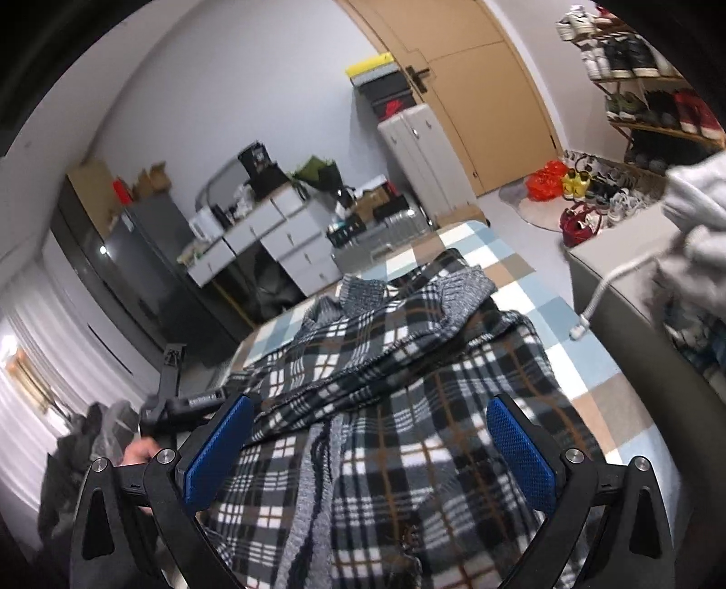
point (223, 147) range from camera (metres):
1.478
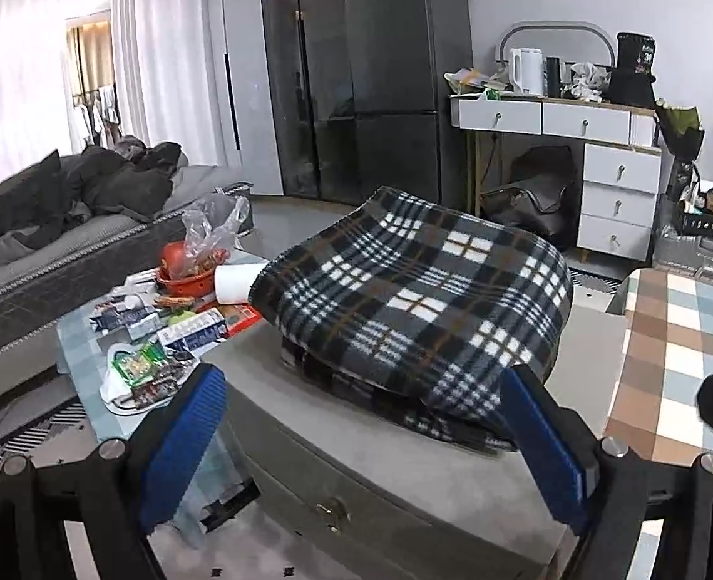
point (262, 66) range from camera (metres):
2.136
